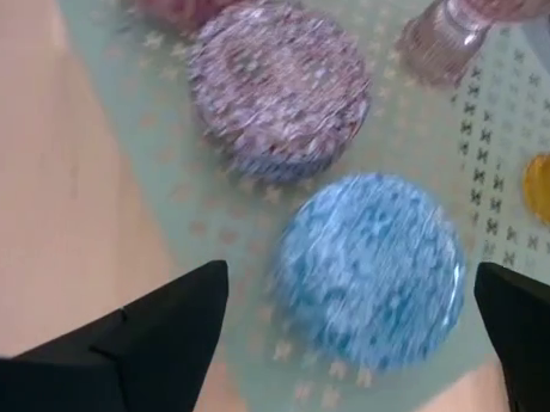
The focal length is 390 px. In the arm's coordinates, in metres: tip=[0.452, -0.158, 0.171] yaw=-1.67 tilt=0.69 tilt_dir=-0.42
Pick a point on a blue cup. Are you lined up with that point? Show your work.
Blue cup: at (371, 269)
Going straight down, the gripper lands at: (351, 280)
Gap right in the image: about 0.007 m
Gap up in the image: about 0.004 m
Image right, in the arm's axes = (cos(yaw), sin(yaw)) = (cos(-1.67), sin(-1.67)) = (-0.099, -0.995)
Image up, in the arm's axes = (-sin(yaw), cos(yaw)) = (0.995, -0.099)
Move = gap right * image right + gap up * image up = 0.007 * (-0.099, -0.995) + 0.004 * (0.995, -0.099) = (0.003, -0.007) m
New position = tip + move = (0.452, -0.158) + (0.003, -0.007) = (0.455, -0.165) m
Distance to move = sqrt(0.003^2 + (-0.007)^2) = 0.008 m
Lined up (within 0.02 m)? 0.008 < 0.02, so yes
